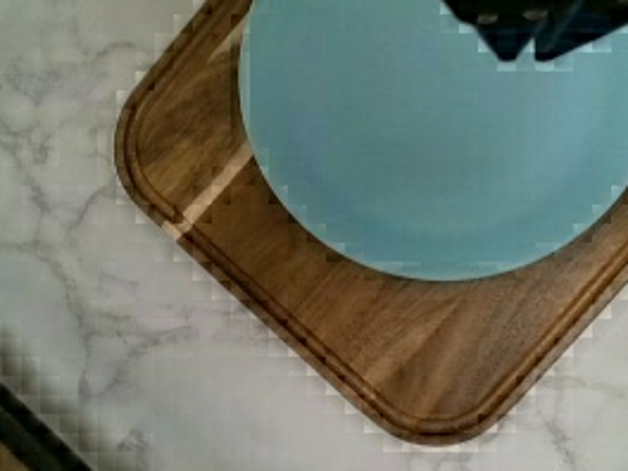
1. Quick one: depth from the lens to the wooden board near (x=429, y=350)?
45.6 cm
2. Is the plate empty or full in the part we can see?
Empty
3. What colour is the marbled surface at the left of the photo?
It is white with grey veins.
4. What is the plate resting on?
A wooden board
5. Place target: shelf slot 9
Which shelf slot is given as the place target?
The place target is shelf slot 9.
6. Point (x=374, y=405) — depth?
46.6 cm
